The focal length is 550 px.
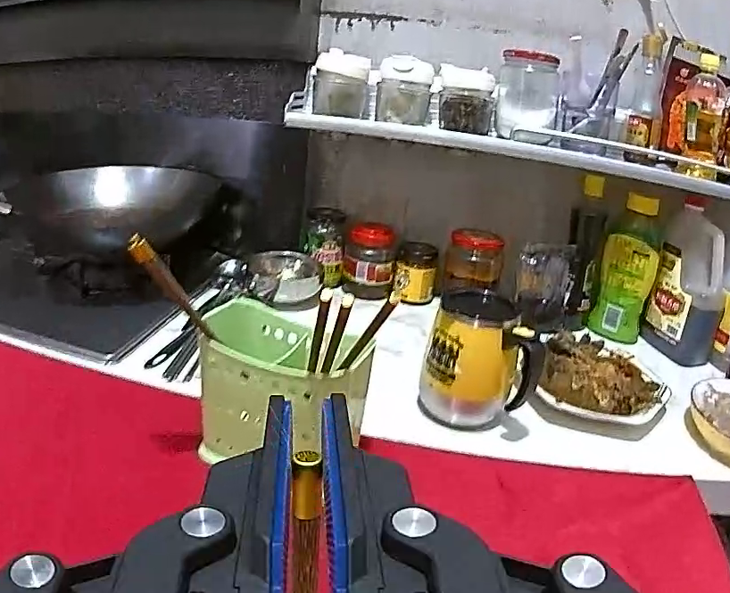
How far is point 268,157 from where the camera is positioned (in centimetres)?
90.5

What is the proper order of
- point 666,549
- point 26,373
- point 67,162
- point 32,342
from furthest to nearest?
point 67,162 → point 32,342 → point 26,373 → point 666,549

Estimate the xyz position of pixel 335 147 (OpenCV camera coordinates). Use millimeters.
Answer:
(-47, -245, 885)

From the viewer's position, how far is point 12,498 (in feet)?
1.229

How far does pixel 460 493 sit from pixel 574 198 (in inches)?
21.86

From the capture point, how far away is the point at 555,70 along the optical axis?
0.699 meters

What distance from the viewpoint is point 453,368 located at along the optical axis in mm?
552

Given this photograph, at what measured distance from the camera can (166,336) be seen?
69.5cm

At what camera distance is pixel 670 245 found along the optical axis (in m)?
0.787

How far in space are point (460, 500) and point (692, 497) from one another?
10.21 inches

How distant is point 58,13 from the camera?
0.828m

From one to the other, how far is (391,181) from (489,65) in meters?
0.250

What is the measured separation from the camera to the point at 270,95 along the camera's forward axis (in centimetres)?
86.7

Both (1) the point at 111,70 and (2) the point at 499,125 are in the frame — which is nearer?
(2) the point at 499,125

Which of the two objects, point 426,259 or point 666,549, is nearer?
point 666,549

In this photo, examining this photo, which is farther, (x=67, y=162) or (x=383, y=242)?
(x=67, y=162)

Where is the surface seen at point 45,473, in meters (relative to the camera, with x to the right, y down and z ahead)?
(-0.280, 0.162, 0.412)

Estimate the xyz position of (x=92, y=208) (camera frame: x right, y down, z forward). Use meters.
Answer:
(-0.474, -0.154, 0.870)

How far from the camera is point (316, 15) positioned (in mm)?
786

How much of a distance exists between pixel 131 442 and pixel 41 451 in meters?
0.090

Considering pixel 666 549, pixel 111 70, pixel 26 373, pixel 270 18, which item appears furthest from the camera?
pixel 111 70

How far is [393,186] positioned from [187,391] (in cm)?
48.5

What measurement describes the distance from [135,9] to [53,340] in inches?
23.57
